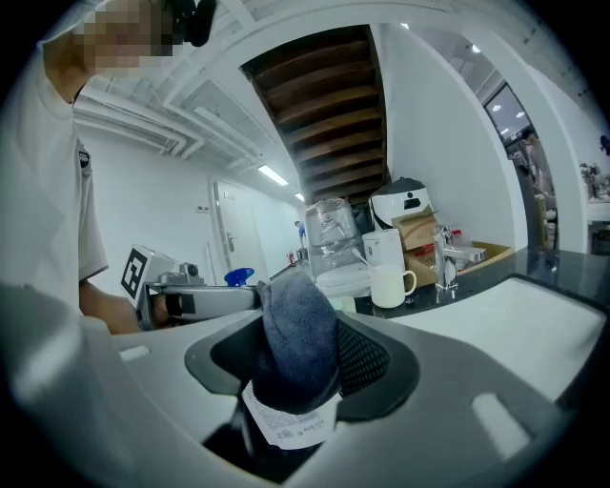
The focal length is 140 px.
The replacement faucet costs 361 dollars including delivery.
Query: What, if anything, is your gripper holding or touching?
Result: The gripper is holding a dark blue-grey cloth.
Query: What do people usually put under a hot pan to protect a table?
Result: A trivet
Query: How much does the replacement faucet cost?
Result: The replacement faucet costs 361 dollars.
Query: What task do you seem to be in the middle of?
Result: I seem to be handling a cloth at a counter beside a sink, perhaps to clean up.
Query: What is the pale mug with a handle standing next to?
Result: The mug is on the dark counter next to the silver faucet.
Query: Compute the depth of the surface at (243, 182) in camera coordinates. Measure in feet. A rough figure will do.
Result: around 9 ft
Query: Which is farther away in this picture, the dark blue cloth at (297, 334) or the surface at (184, 221)?
Result: the surface at (184, 221)
Query: How far away from the viewer does the surface at (388, 259) sit (feet)? A rough figure will do.
Result: around 3 ft
Query: What depth would a depth sensor at the camera report for the surface at (420, 165) (feet)? A rough figure will do.
Result: around 4 ft
